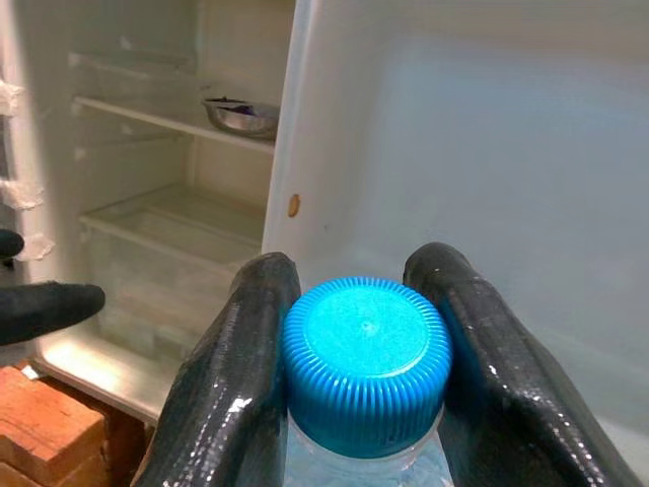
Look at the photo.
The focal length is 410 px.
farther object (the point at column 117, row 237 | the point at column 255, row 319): point at column 117, row 237
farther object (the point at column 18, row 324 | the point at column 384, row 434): point at column 18, row 324
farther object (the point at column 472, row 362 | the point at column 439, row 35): point at column 439, row 35
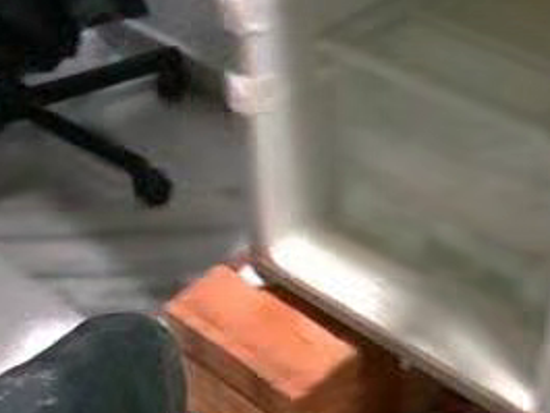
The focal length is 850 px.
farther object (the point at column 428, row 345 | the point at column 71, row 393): point at column 428, row 345
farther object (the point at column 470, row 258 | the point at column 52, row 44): point at column 52, row 44
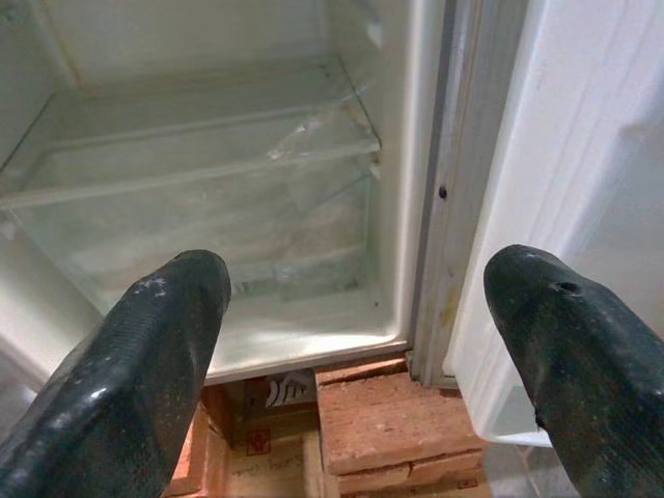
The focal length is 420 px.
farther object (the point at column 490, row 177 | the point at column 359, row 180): point at column 359, row 180
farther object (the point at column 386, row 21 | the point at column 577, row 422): point at column 386, row 21
